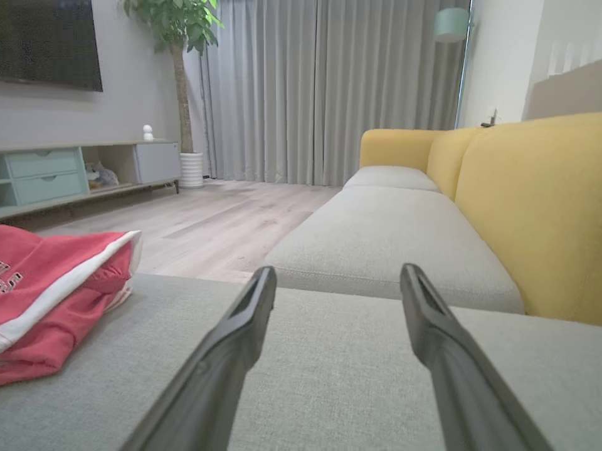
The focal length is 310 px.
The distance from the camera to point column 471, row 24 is 2846 mm.
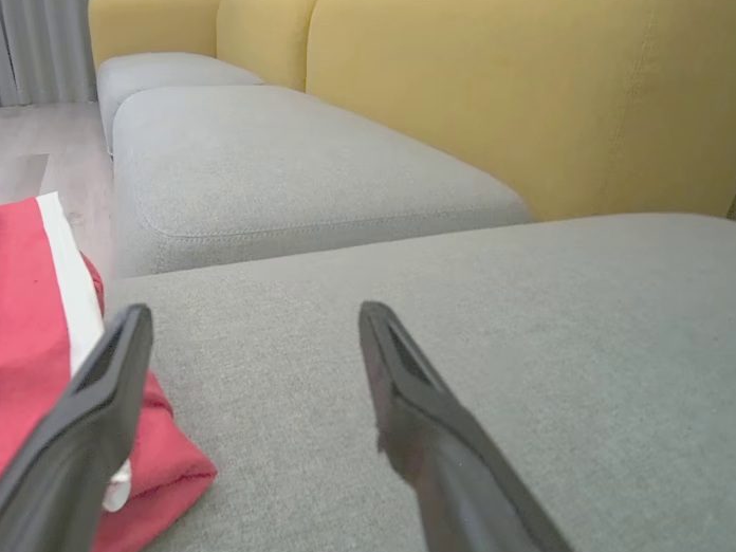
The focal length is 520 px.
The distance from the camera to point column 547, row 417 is 282 mm.
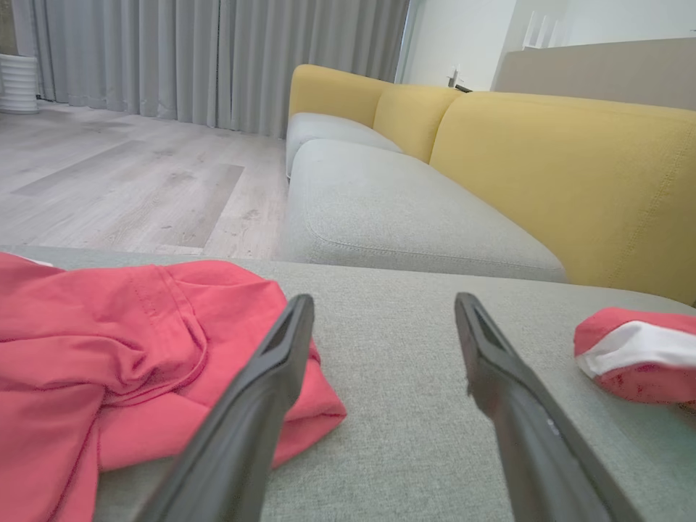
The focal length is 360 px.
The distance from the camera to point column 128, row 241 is 1142 mm.
